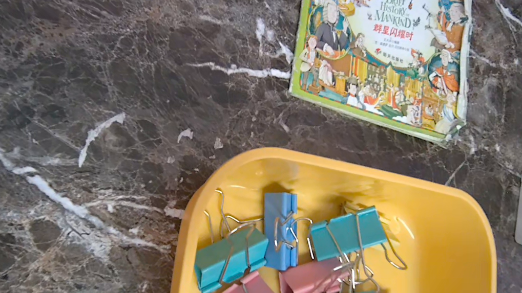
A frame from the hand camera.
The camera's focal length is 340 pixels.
Q1. For a person standing where the camera is and facing the same way, which hand, left or right, is farther from the teal binder clip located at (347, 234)?
A1. left

Q2. A graduated filter darkens the photo progressively toward its bottom edge. Which of the teal binder clip or the picture book gets darkened more?
A2. the teal binder clip

